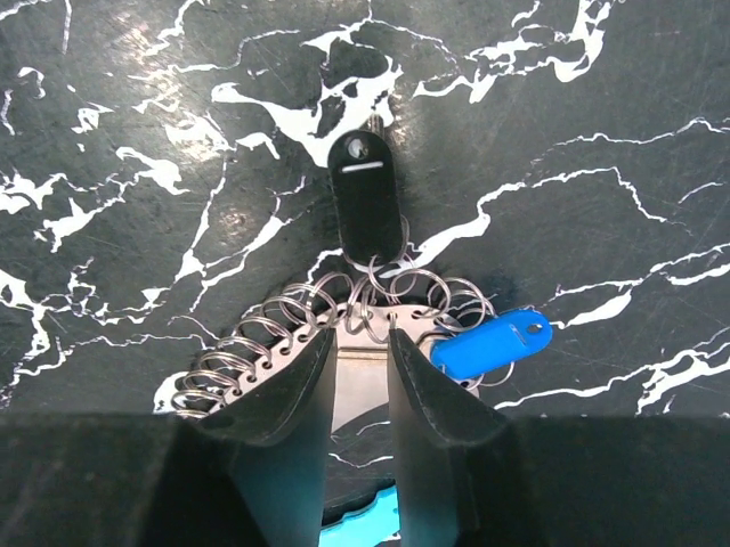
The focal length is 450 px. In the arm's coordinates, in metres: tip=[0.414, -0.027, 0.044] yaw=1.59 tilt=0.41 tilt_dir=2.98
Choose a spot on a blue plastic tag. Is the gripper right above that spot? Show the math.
Blue plastic tag: at (518, 333)
Where the gripper would land: (356, 300)
Gap right in the image ≈ 0.060 m
Gap up in the image ≈ -0.009 m
Image right, in the arm's axes = (cos(yaw), sin(yaw)) = (cos(1.59), sin(1.59)) = (-0.019, 1.000)
Image up, in the arm's axes = (-sin(yaw), cos(yaw)) = (-1.000, -0.019)
Move = gap right × image right + gap up × image up = 0.060 × (-0.019, 1.000) + (-0.009) × (-1.000, -0.019) = (0.008, 0.060) m
Target = tip + move = (0.414, -0.027) + (0.008, 0.060) = (0.422, 0.033) m
Distance to move = √(0.008² + 0.060²) = 0.061 m
Lined up (within 0.02 m)? 0.061 ≥ 0.02, so no
